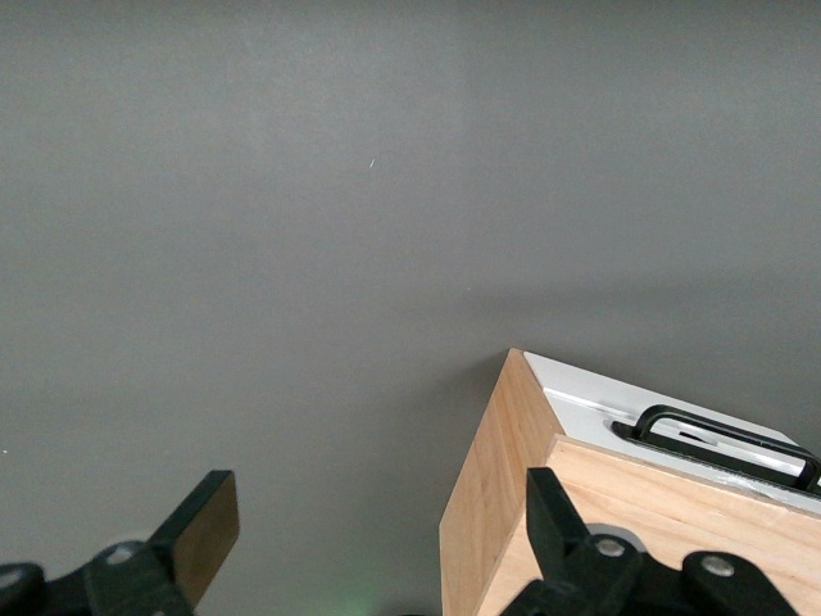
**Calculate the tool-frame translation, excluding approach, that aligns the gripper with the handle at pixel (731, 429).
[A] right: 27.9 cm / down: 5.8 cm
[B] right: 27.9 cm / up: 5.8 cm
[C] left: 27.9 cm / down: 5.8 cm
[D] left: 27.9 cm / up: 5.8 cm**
[A] right: 27.9 cm / down: 5.8 cm

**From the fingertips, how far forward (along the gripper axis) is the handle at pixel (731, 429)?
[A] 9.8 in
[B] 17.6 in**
[A] 9.8 in

